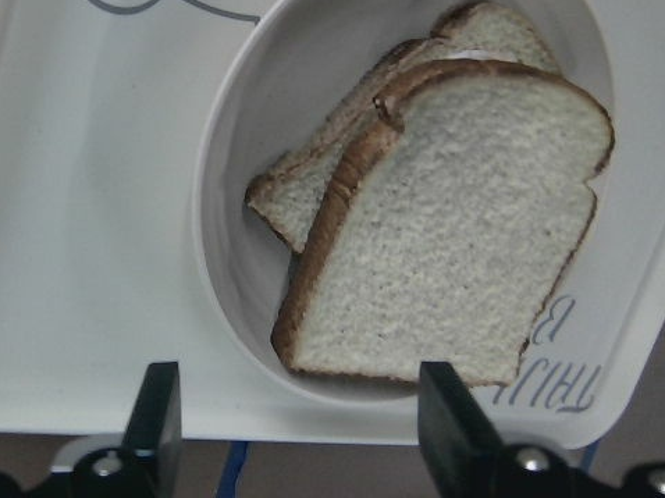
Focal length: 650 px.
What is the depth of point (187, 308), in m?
0.26
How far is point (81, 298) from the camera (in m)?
0.24
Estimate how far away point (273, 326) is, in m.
0.26
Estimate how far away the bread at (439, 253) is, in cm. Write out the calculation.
True size ≈ 12.9 cm
Endpoints: (391, 377), (513, 65)
Size in pixels = √((513 − 391)² + (377 − 65)²) = 335 px
Distance from the camera = focal length × true size / size in pixels = 650 × 12.9 / 335 = 25.0 cm
